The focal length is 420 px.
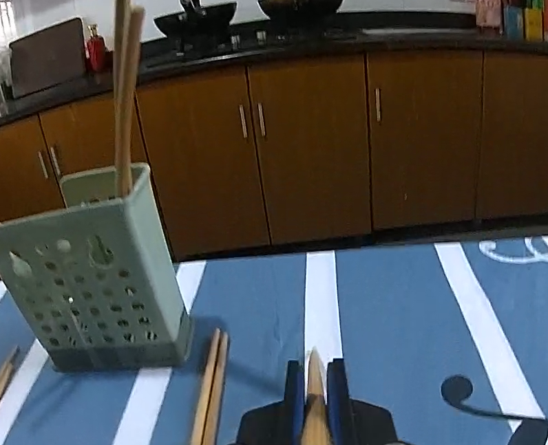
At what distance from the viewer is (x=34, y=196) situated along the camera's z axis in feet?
4.742

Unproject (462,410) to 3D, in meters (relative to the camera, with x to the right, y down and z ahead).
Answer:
(0.120, 0.119, 0.232)

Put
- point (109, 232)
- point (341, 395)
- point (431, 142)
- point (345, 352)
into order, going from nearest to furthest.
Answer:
point (341, 395) → point (109, 232) → point (345, 352) → point (431, 142)

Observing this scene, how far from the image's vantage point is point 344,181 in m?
1.451

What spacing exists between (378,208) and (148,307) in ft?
4.303

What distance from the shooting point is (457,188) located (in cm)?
145.9

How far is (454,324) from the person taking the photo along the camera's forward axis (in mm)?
305

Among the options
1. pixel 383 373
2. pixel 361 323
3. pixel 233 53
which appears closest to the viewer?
pixel 383 373

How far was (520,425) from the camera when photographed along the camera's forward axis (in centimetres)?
21.0

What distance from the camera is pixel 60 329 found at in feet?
0.960

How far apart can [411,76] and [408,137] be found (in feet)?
0.702

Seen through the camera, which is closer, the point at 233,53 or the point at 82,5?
the point at 233,53

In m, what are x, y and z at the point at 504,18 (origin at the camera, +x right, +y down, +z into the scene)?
(0.981, -0.938, 1.513)

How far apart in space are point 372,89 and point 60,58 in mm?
1404

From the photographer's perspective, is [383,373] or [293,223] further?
[293,223]

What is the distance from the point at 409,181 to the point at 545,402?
50.94 inches

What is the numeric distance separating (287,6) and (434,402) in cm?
144.2

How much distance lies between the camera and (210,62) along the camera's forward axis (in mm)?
1266

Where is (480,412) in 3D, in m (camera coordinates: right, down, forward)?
(0.131, 0.120, 0.227)

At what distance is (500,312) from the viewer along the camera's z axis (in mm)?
307

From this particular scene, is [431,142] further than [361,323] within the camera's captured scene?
Yes

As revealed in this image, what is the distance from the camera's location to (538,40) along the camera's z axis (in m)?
1.362

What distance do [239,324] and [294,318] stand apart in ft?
0.150
